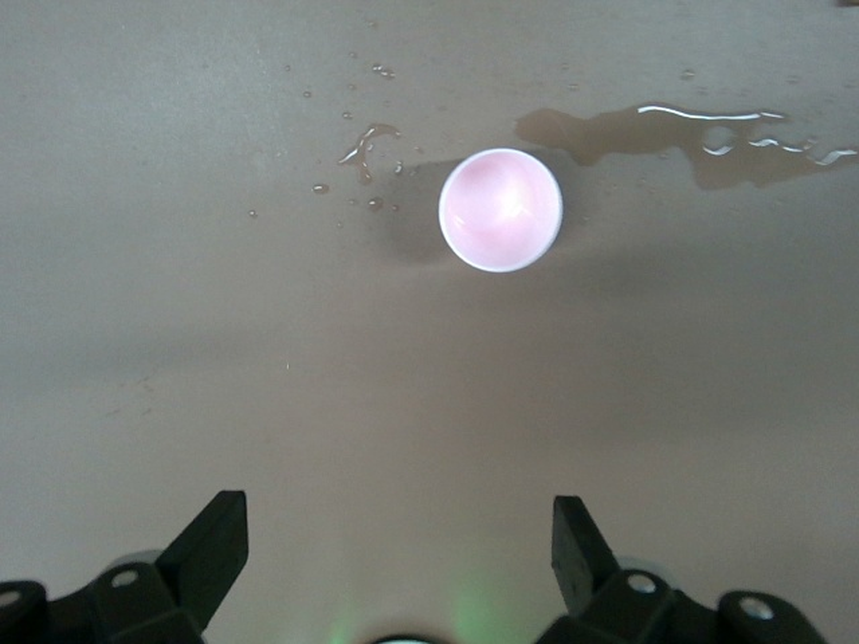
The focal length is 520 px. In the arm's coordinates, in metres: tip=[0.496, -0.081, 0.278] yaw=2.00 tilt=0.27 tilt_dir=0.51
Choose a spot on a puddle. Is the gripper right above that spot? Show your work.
Puddle: at (720, 144)
Going straight down, the gripper lands at: (413, 284)
Error right in the image ≈ 0.238 m
Error up in the image ≈ 0.107 m
Image right, in the arm's axes = (cos(yaw), sin(yaw)) = (cos(2.00), sin(2.00)) = (-0.416, 0.909)
Image up, in the arm's axes = (-sin(yaw), cos(yaw)) = (-0.909, -0.416)
Move = error right · image right + error up · image up = 0.238 · (-0.416, 0.909) + 0.107 · (-0.909, -0.416) = (-0.196, 0.172) m
Goal = tip + move = (0.496, -0.081) + (-0.196, 0.172) = (0.300, 0.091) m
Distance to move = √((-0.196)² + 0.172²) = 0.261 m
Lined up (within 0.02 m)? 0.261 ≥ 0.02, so no
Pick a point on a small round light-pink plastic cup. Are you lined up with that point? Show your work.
Small round light-pink plastic cup: at (499, 204)
Going straight down, the gripper lands at: (413, 284)
Error right in the image ≈ 0.062 m
Error up in the image ≈ 0.071 m
Image right, in the arm's axes = (cos(yaw), sin(yaw)) = (cos(2.00), sin(2.00)) = (-0.416, 0.909)
Image up, in the arm's axes = (-sin(yaw), cos(yaw)) = (-0.909, -0.416)
Move = error right · image right + error up · image up = 0.062 · (-0.416, 0.909) + 0.071 · (-0.909, -0.416) = (-0.090, 0.027) m
Goal = tip + move = (0.496, -0.081) + (-0.090, 0.027) = (0.406, -0.054) m
Distance to move = √((-0.090)² + 0.027²) = 0.094 m
Lined up (within 0.02 m)? 0.094 ≥ 0.02, so no
